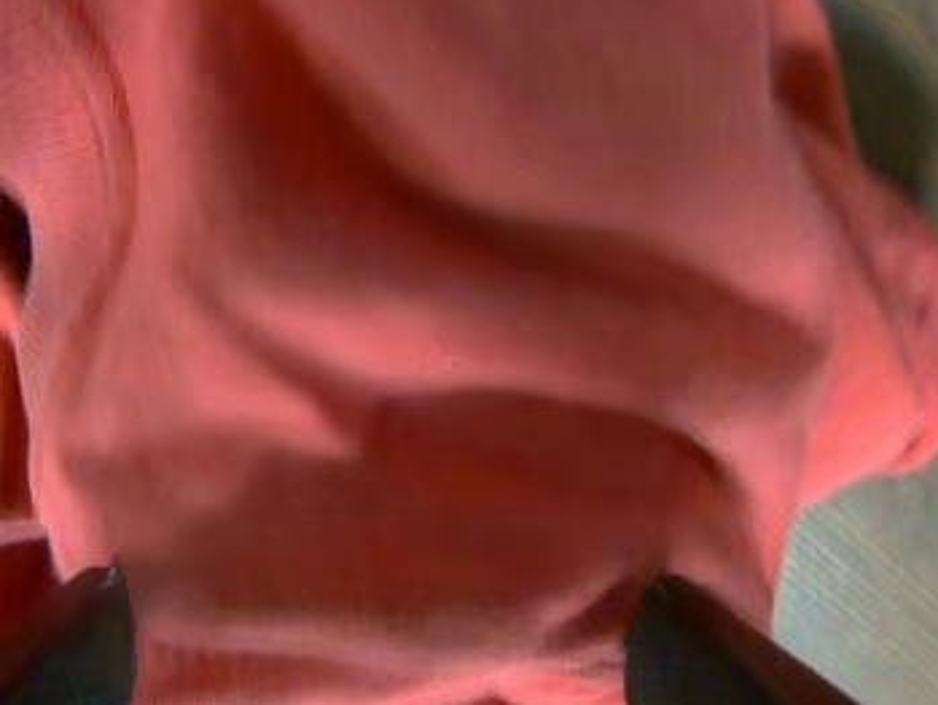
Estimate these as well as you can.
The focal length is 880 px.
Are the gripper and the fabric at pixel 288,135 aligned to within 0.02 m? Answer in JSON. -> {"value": false}
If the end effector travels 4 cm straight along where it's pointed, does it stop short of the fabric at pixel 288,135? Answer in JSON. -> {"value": false}
